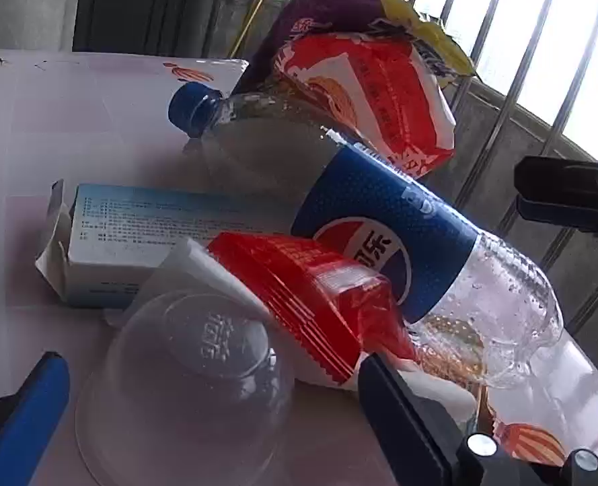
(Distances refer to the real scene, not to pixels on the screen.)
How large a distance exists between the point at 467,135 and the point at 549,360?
0.948 metres

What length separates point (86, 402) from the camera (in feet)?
0.449

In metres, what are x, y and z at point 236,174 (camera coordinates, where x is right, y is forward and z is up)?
(-0.032, 0.214, 0.036)

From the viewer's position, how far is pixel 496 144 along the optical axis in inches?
39.91

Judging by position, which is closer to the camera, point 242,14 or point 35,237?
point 35,237

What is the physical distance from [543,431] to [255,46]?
169.4 cm

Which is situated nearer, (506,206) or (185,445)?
(185,445)

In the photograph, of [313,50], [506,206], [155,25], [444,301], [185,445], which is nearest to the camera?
[185,445]

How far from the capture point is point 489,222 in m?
1.069

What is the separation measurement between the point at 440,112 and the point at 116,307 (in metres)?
0.269

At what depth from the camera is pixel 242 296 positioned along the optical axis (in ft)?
0.423

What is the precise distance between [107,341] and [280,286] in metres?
0.087

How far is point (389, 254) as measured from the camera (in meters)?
0.180

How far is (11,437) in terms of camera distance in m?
0.061

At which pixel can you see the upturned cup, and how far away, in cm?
(185, 395), 10.9 cm

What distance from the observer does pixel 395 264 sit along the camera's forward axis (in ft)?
0.590

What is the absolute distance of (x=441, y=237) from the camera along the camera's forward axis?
179mm

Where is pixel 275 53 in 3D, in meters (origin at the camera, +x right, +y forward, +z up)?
(-0.012, 0.277, 0.136)
